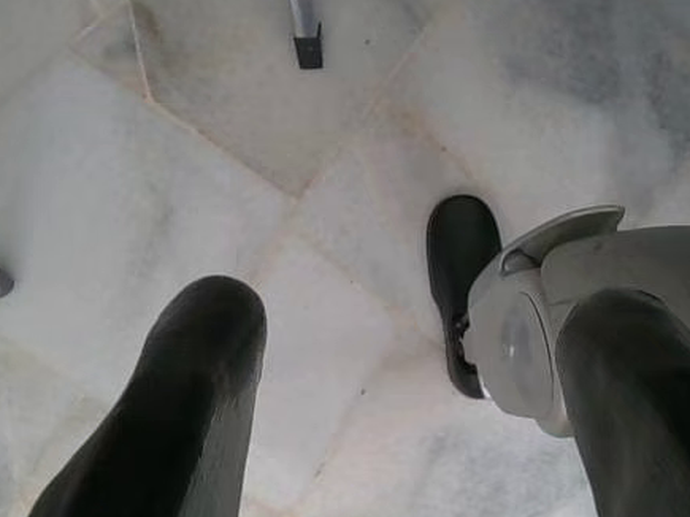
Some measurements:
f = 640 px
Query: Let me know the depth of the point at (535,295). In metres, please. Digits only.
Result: 0.299
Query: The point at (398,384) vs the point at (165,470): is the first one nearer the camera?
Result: no
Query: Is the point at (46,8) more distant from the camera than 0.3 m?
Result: yes
